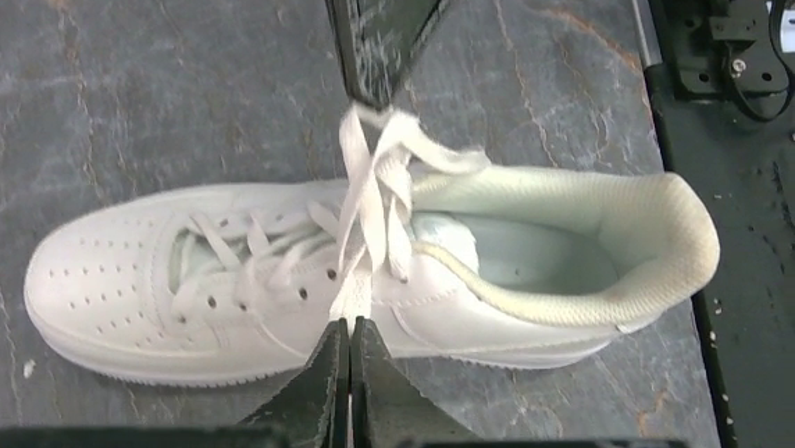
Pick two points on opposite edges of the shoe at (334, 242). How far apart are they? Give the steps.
True span ~ 26.7 cm
Endpoints: (33, 258), (711, 223)
Span in pixels = sqrt((711 - 33)**2 + (258 - 223)**2) = 679 px
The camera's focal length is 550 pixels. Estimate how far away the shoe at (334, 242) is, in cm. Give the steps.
Depth = focal length * true span / span in pixels = 550 * 26.7 / 679 = 21.6 cm
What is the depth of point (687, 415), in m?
0.279
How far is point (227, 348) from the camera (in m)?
0.224
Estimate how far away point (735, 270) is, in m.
0.302
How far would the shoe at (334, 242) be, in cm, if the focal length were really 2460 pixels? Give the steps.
Depth = focal length * true span / span in pixels = 2460 * 26.7 / 679 = 96.7 cm
